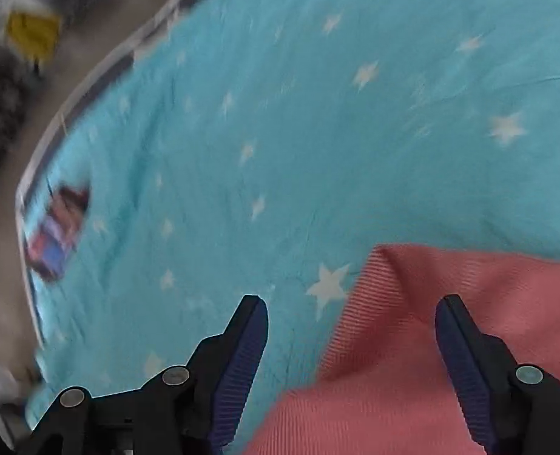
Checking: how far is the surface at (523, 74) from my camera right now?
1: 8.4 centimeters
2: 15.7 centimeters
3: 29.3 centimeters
2
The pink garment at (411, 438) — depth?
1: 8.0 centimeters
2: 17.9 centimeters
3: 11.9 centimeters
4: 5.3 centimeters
3
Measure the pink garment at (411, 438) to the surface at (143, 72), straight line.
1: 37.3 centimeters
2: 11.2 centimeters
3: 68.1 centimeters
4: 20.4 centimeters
3
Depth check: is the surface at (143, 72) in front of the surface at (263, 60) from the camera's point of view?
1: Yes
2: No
2
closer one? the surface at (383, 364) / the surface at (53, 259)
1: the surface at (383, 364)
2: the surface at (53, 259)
1
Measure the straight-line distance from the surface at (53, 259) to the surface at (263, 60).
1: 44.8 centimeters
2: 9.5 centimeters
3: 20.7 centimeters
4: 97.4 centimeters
1
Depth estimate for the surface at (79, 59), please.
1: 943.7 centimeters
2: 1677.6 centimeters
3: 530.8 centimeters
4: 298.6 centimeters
4
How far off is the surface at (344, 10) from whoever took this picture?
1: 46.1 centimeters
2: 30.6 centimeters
2
